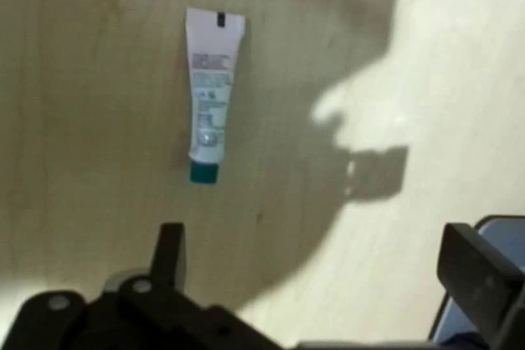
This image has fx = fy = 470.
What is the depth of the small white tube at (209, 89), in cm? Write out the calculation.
Physical span ≈ 7.0 cm
Edges: (200, 183), (217, 12)
Span in the image = sqrt((217 - 200)^2 + (183 - 12)^2) = 172 px
Distance from the camera = focal length * physical span / span in the image = 470 * 7.0 / 172 = 19.1 cm
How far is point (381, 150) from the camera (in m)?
0.257
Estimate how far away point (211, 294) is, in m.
0.242
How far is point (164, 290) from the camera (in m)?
0.114
